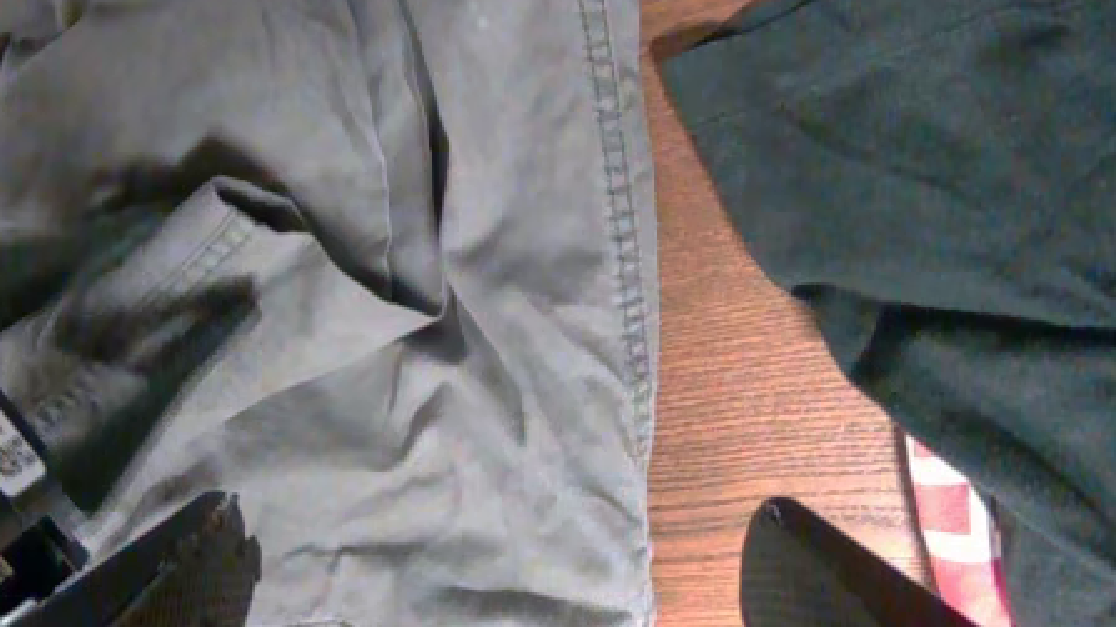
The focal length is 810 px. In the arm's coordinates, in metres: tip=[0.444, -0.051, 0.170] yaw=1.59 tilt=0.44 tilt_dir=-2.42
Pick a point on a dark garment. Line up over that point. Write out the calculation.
Dark garment: at (992, 118)
Going straight down, the gripper lands at: (648, 312)
Error right in the picture ≈ 0.089 m
Error up in the picture ≈ 0.056 m
Picture right, in the arm's axes = (cos(yaw), sin(yaw)) = (cos(1.59), sin(1.59)) = (-0.019, 1.000)
Picture up, in the arm's axes = (-sin(yaw), cos(yaw)) = (-1.000, -0.019)
Move = error right × picture right + error up × picture up = 0.089 × (-0.019, 1.000) + 0.056 × (-1.000, -0.019) = (-0.058, 0.088) m
New position = tip + move = (0.444, -0.051) + (-0.058, 0.088) = (0.386, 0.037) m
Distance to move = √((-0.058)² + 0.088²) = 0.105 m
Already lined up (within 0.02 m)? 0.105 ≥ 0.02, so no
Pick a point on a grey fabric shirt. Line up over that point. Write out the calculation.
Grey fabric shirt: at (298, 33)
Going straight down, the gripper lands at: (648, 312)
Error right in the picture ≈ -0.110 m
Error up in the picture ≈ 0.084 m
Picture right, in the arm's axes = (cos(yaw), sin(yaw)) = (cos(1.59), sin(1.59)) = (-0.019, 1.000)
Picture up, in the arm's axes = (-sin(yaw), cos(yaw)) = (-1.000, -0.019)
Move = error right × picture right + error up × picture up = -0.110 × (-0.019, 1.000) + 0.084 × (-1.000, -0.019) = (-0.082, -0.112) m
New position = tip + move = (0.444, -0.051) + (-0.082, -0.112) = (0.362, -0.163) m
Distance to move = √((-0.082)² + (-0.112)²) = 0.139 m
Already lined up (within 0.02 m)? 0.139 ≥ 0.02, so no
